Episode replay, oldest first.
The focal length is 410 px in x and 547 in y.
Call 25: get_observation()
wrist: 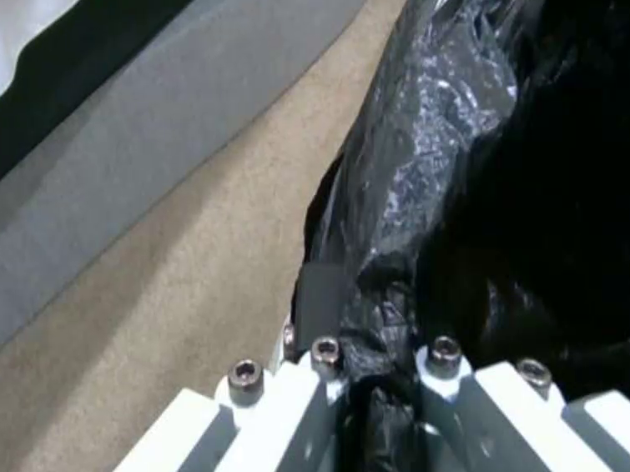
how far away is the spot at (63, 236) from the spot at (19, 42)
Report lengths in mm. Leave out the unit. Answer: 221
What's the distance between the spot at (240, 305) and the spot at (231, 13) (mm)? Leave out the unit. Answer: 310
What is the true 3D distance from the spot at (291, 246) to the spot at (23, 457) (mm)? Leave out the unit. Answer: 362
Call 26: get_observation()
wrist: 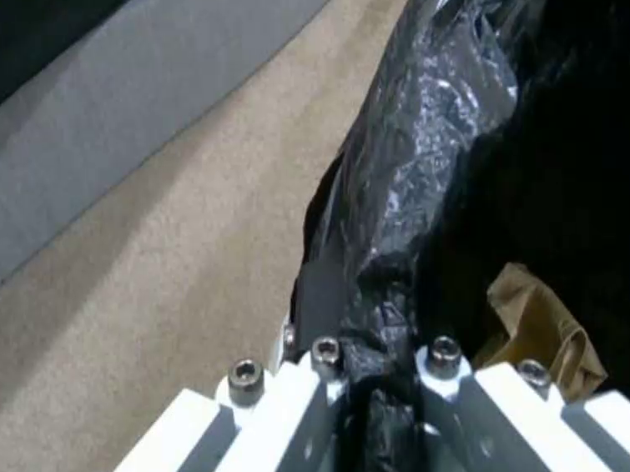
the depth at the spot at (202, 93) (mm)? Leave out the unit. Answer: 661
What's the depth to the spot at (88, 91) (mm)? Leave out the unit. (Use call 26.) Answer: 496
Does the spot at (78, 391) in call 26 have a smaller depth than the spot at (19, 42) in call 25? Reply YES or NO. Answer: NO.
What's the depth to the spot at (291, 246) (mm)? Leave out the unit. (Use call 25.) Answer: 585
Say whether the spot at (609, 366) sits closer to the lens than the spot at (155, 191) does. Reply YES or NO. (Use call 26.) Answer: YES.
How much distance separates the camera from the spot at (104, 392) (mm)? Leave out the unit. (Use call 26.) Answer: 454
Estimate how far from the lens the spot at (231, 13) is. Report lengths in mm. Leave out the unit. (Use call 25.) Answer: 584
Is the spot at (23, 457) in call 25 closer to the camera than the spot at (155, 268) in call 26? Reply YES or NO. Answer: YES.
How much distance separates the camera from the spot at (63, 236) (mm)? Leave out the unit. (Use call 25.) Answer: 496
